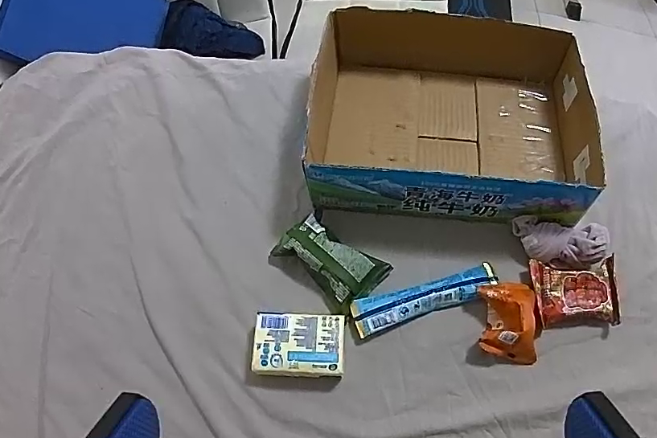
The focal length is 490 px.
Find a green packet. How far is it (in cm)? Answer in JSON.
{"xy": [330, 259], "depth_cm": 46.4}
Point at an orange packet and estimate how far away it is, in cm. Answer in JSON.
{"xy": [508, 324], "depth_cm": 44.2}
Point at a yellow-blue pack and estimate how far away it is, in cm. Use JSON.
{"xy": [299, 345], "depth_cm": 43.2}
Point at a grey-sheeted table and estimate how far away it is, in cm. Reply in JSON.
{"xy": [100, 219], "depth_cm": 49.1}
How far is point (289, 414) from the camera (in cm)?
41.6
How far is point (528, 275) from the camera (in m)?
0.47
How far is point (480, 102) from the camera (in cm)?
55.3
